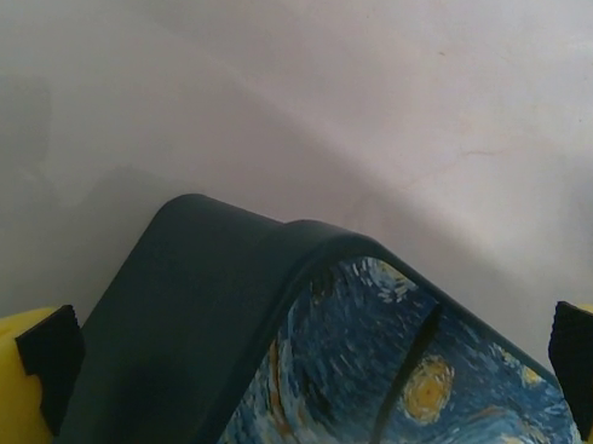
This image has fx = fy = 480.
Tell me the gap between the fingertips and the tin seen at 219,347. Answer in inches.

It measures 0.9 inches.

